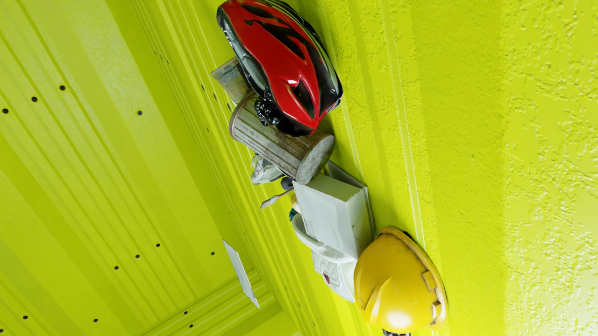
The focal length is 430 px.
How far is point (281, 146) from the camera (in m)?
0.854
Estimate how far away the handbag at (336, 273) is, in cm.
115.9
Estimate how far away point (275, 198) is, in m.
1.225
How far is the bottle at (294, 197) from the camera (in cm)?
104.8
